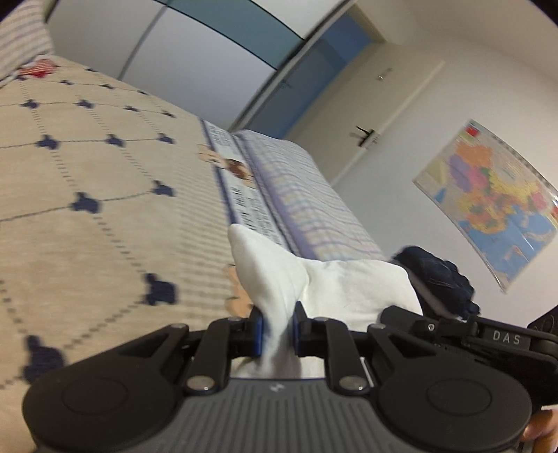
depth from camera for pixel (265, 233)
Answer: Around 0.71m
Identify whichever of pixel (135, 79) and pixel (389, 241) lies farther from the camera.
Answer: Pixel (389, 241)
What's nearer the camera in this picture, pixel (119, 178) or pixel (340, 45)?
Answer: Pixel (119, 178)
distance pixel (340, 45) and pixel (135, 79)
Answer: Around 2.16m
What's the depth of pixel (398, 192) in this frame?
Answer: Around 1.75m
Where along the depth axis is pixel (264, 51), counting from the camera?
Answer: Around 1.34m
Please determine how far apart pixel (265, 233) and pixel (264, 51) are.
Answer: Around 1.38m
